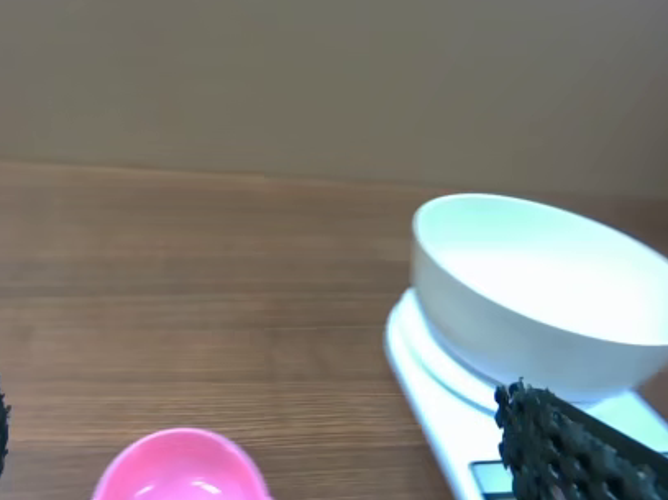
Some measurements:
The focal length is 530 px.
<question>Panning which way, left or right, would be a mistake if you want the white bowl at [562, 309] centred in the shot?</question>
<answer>Left.</answer>
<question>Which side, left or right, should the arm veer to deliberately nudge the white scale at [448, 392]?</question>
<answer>Right.</answer>
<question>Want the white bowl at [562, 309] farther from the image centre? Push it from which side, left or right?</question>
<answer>Left.</answer>
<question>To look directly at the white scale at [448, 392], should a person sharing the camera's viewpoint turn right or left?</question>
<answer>Right.</answer>
